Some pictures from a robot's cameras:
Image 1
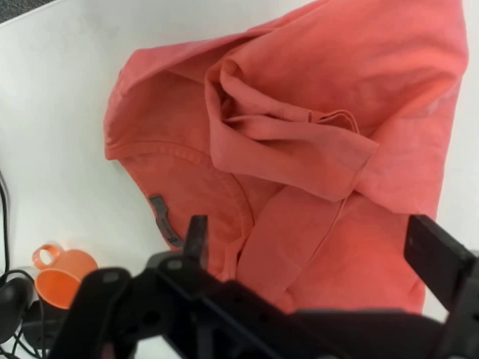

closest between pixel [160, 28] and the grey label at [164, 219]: pixel [160, 28]
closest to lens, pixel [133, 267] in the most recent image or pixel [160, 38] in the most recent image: pixel [160, 38] in the most recent image
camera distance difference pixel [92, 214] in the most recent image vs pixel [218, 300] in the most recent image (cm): 30.3
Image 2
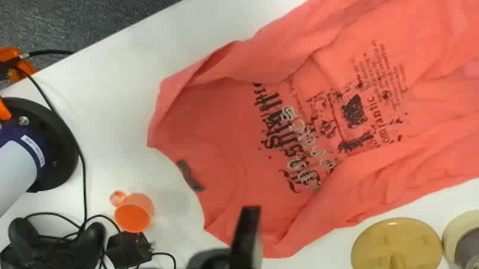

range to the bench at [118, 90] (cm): 68.5
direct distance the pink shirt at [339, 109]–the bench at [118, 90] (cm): 33.2
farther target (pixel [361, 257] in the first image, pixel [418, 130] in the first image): pixel [361, 257] in the first image
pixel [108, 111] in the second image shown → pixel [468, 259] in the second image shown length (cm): 62.1
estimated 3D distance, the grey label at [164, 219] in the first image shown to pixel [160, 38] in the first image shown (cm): 17.1
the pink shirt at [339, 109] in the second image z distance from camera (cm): 65.8
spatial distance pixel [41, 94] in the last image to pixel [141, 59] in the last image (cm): 16.5
